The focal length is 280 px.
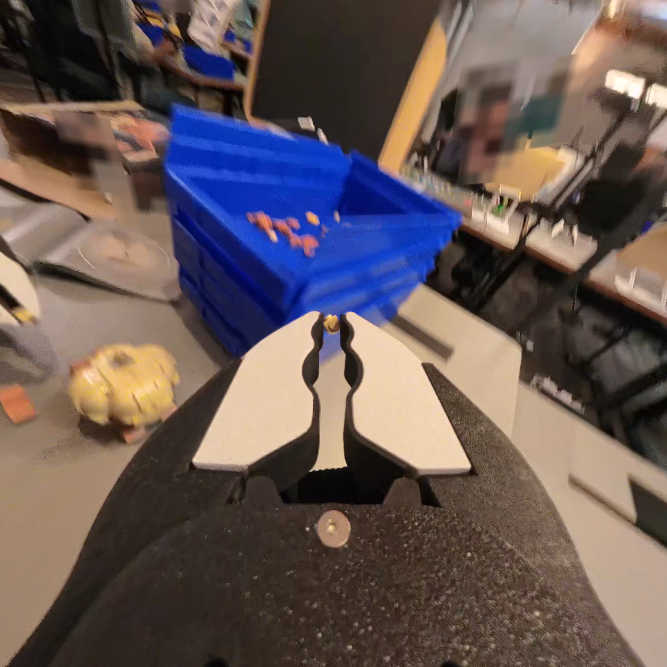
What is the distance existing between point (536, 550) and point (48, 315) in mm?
473

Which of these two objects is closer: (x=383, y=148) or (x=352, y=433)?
(x=352, y=433)

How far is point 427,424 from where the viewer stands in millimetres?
74

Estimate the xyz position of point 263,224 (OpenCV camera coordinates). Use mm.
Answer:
(-91, -141, 365)

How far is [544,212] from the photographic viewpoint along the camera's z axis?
1.268 metres

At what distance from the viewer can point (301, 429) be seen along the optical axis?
7.2 centimetres

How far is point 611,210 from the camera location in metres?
2.557

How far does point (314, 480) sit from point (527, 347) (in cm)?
53.8

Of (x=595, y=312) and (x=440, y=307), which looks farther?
(x=595, y=312)

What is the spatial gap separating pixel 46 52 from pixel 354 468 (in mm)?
3122

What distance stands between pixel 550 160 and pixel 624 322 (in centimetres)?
87.9

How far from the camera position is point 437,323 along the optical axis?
1.815 ft

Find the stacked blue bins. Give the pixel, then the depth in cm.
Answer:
[252,202], 36.9 cm

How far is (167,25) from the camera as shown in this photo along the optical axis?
2.371 meters

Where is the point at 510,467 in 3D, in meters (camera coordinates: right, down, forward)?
(0.041, 0.031, 0.065)

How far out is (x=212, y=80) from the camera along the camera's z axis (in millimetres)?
1973

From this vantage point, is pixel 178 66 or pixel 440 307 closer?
pixel 440 307

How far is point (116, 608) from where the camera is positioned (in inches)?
1.59
